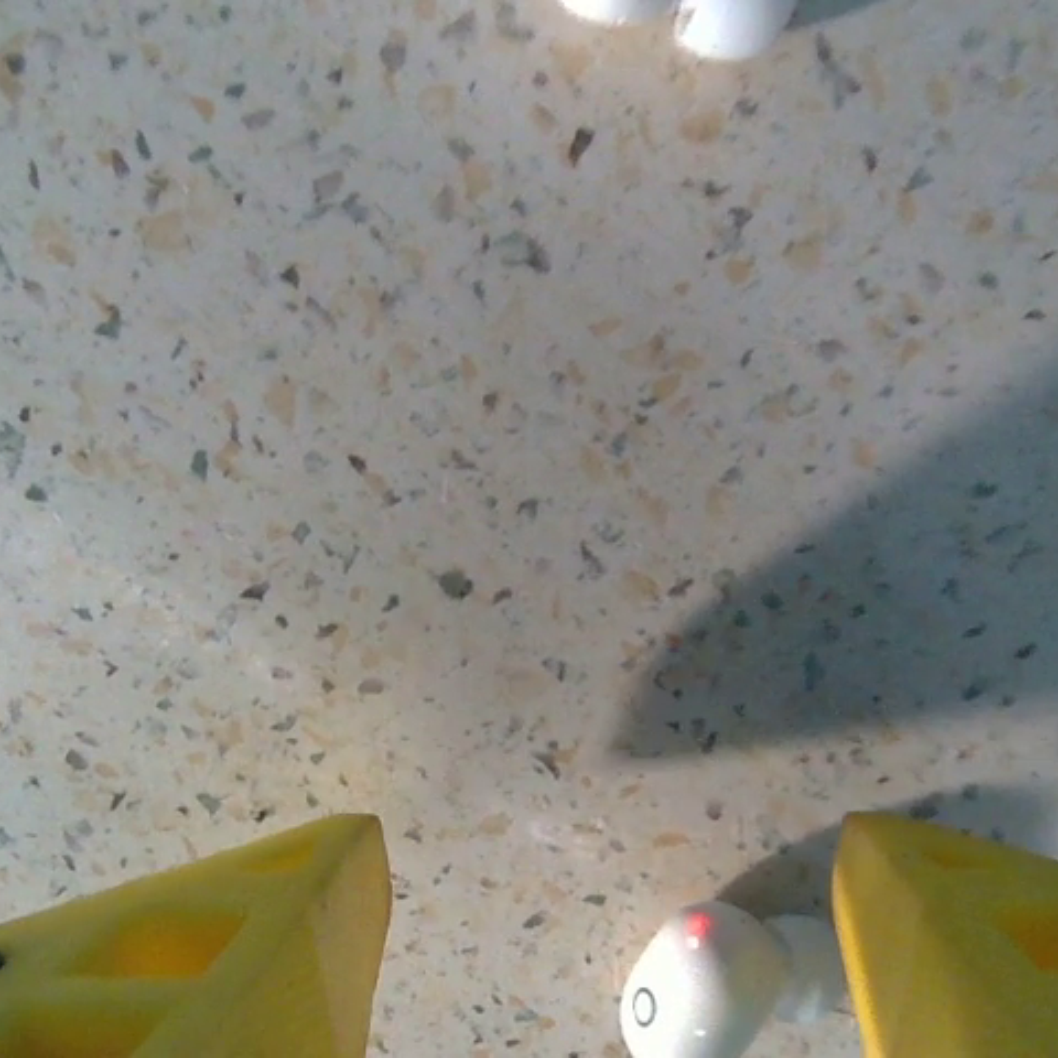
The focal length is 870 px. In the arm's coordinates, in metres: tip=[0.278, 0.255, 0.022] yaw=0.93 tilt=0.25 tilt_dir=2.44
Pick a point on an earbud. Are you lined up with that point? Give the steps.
Earbud: pixel (715, 970)
Spot straight below the gripper: (609, 804)
Error right in the image ≈ 0.012 m
Error up in the image ≈ -0.016 m
Image right, in the arm's axes = (cos(yaw), sin(yaw)) = (cos(0.93), sin(0.93)) = (0.598, 0.802)
Image up, in the arm's axes = (-sin(yaw), cos(yaw)) = (-0.802, 0.598)
Move = error right × image right + error up × image up = 0.012 × (0.598, 0.802) + (-0.016) × (-0.802, 0.598) = (0.020, 0.000) m
New position = tip + move = (0.278, 0.255) + (0.020, 0.000) = (0.298, 0.255) m
Length of the move = √(0.020² + 0.000²) = 0.02000 m
Lined up (within 0.02 m)? 0.02000 ≥ 0.02, so no
